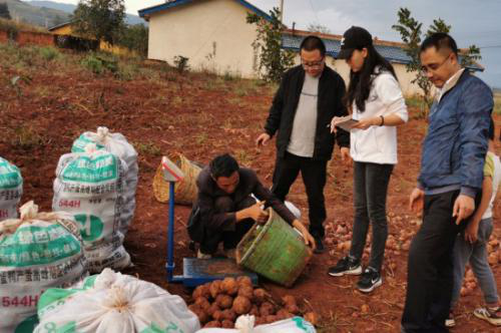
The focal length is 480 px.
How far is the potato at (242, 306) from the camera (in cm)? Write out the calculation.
Endpoints: (232, 305), (251, 305)
Real size ≈ 9.9 cm
Size in pixels = 251 - 232 = 19 px
Distance from the camera = focal length * real size / size in pixels = 480 * 9.9 / 19 = 250.1 cm
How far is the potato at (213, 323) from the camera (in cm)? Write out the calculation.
Endpoints: (203, 325), (221, 325)
Real size ≈ 8.7 cm
Size in pixels = 221 - 203 = 18 px
Distance from the camera = focal length * real size / size in pixels = 480 * 8.7 / 18 = 232.0 cm
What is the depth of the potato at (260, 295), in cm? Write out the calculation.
Endpoints: (259, 287), (259, 304)
Real size ≈ 8.7 cm
Size in pixels = 304 - 287 = 17 px
Distance from the camera = focal length * real size / size in pixels = 480 * 8.7 / 17 = 245.6 cm
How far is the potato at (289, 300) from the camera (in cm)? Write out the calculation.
Endpoints: (282, 300), (296, 300)
Real size ≈ 8.4 cm
Size in pixels = 296 - 282 = 14 px
Distance from the camera = focal length * real size / size in pixels = 480 * 8.4 / 14 = 288.0 cm
